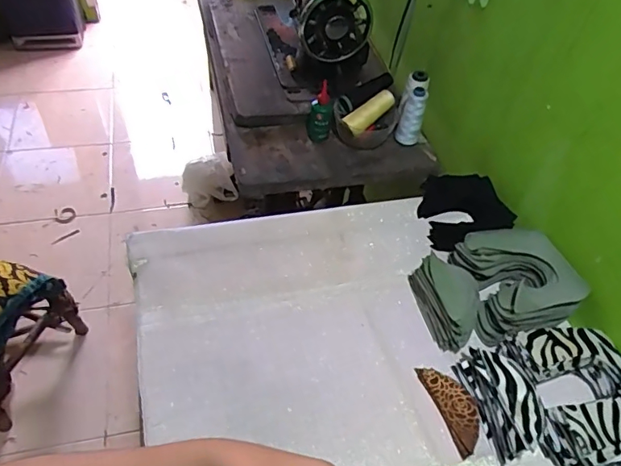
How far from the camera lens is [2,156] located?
2.09 meters

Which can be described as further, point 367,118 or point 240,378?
point 367,118

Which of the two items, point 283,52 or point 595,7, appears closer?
point 595,7

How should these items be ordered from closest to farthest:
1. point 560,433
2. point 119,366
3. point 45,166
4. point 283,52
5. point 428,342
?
point 560,433 < point 428,342 < point 283,52 < point 119,366 < point 45,166

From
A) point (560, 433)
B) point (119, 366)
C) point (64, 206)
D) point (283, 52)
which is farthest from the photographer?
point (64, 206)

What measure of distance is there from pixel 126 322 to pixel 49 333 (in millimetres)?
226

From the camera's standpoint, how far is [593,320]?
695mm

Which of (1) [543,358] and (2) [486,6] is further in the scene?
(2) [486,6]

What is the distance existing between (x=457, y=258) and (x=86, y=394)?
114.9 centimetres

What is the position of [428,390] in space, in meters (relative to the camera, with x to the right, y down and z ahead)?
(0.153, 0.203, 0.653)

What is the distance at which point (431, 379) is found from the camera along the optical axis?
2.152ft

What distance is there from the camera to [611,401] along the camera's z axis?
0.62 metres

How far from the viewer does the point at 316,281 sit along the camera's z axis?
0.76m

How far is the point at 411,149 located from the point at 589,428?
0.59 m

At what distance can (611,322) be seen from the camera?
0.68m

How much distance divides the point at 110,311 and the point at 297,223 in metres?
0.99

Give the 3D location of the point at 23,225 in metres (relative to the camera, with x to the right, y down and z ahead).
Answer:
(-1.039, -0.028, 1.773)

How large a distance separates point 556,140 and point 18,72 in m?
2.59

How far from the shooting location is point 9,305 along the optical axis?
3.682ft

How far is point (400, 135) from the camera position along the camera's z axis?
1003 mm

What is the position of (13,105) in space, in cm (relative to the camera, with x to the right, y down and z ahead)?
(-144.5, -62.1, 237.7)

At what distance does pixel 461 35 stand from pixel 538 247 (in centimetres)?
46.1

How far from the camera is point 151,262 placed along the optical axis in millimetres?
762
